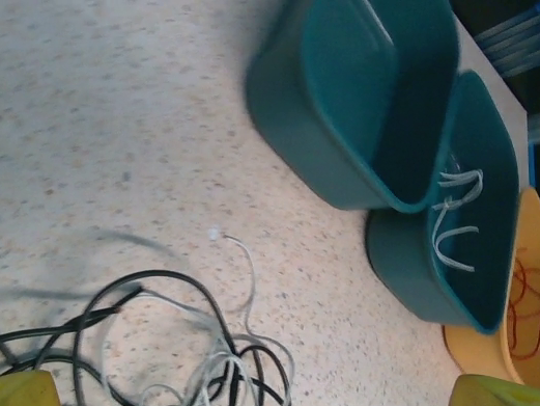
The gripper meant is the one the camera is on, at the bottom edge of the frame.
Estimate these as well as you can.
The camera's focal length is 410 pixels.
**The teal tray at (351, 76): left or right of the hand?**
right

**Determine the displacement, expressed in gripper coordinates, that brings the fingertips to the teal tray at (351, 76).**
8.9cm to the right, 4.4cm up, 33.3cm forward

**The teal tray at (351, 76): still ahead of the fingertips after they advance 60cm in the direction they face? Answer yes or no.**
no

